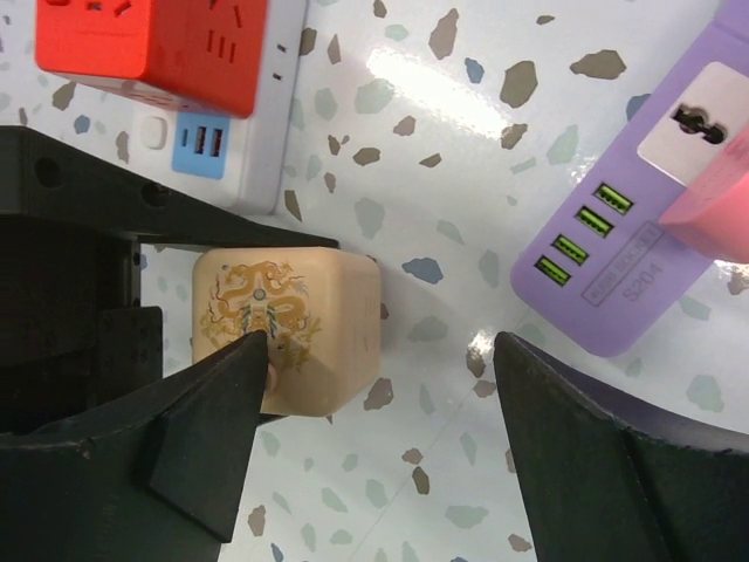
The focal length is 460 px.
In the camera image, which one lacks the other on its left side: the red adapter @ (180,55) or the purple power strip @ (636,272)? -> The red adapter.
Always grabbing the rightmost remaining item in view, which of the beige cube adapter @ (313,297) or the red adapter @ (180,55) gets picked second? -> The red adapter.
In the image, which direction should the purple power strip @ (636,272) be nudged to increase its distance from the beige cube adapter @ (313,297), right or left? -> Right.
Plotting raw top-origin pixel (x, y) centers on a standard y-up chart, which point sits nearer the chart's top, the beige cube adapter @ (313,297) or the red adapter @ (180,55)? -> The beige cube adapter.
